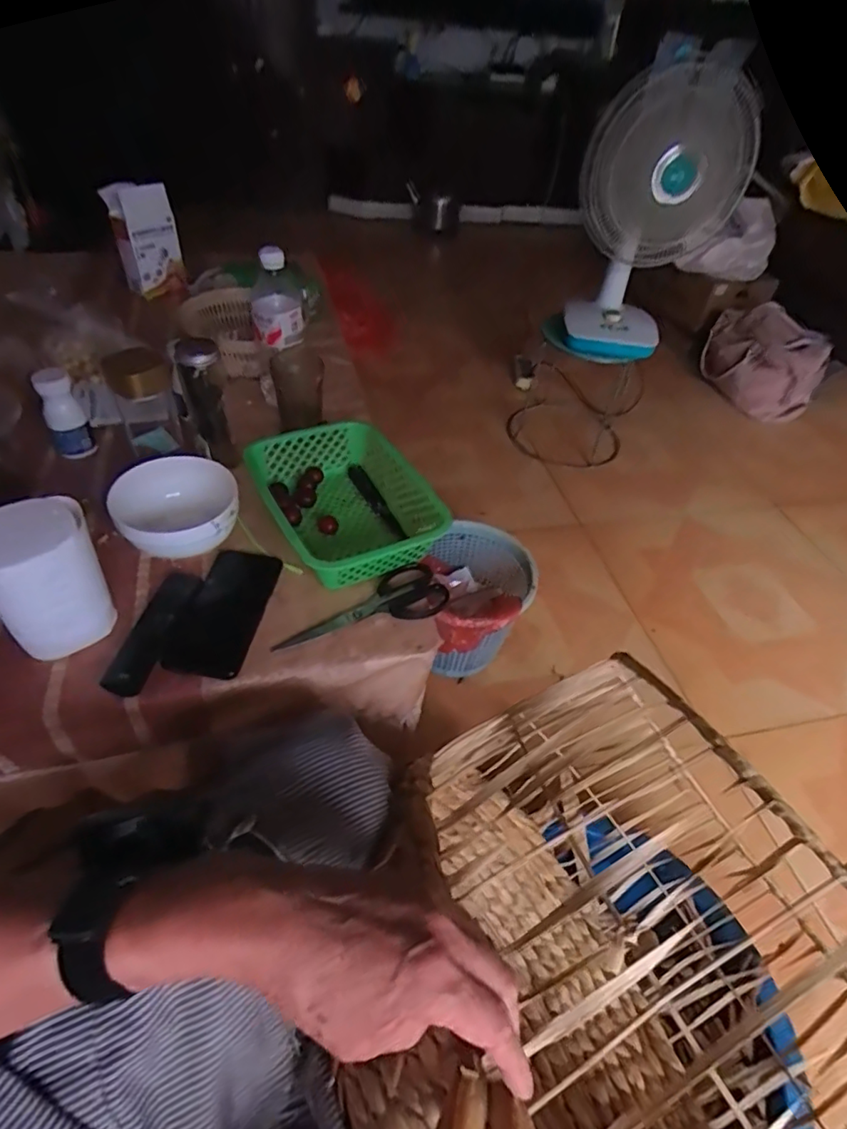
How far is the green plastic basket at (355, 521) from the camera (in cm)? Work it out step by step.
Opposite edges: (285, 433), (378, 578)
Actual size across the view ≈ 21.3 cm
Apparent size = √((378 − 285)² + (578 − 433)²) = 172 px
Focal length ≈ 570 px
Distance from the camera = focal length × actual size ÷ apparent size = 570 × 21.3 ÷ 172 = 70.6 cm
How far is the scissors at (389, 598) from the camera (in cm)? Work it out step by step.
Opposite edges: (271, 648), (449, 600)
Actual size across the view ≈ 20.2 cm
Apparent size = √((449 − 271)² + (648 − 600)²) = 184 px
Distance from the camera = focal length × actual size ÷ apparent size = 570 × 20.2 ÷ 184 = 62.6 cm
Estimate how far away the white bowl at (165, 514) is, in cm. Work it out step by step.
Opposite edges: (106, 506), (239, 506)
Actual size across the view ≈ 15.5 cm
Apparent size = 239 − 106 = 133 px
Distance from the camera = focal length × actual size ÷ apparent size = 570 × 15.5 ÷ 133 = 66.4 cm
